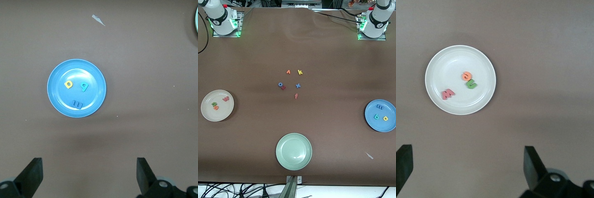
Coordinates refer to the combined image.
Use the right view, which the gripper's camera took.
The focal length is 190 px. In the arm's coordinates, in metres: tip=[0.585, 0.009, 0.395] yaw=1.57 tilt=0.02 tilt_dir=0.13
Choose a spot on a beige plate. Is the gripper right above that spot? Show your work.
Beige plate: at (439, 67)
Where the gripper would land: (477, 83)
Error right in the image ≈ -0.108 m
Error up in the image ≈ 0.047 m
Image right, in the arm's axes = (cos(yaw), sin(yaw)) = (cos(1.57), sin(1.57)) = (0.001, 1.000)
Image up, in the arm's axes = (-sin(yaw), cos(yaw)) = (-1.000, 0.001)
Move = error right * image right + error up * image up = -0.108 * (0.001, 1.000) + 0.047 * (-1.000, 0.001) = (-0.047, -0.108) m
Goal = tip + move = (0.585, 0.009) + (-0.047, -0.108) = (0.538, -0.099) m
Length of the move = sqrt((-0.047)^2 + (-0.108)^2) = 0.118 m
Lined up (within 0.02 m)? 0.118 >= 0.02, so no
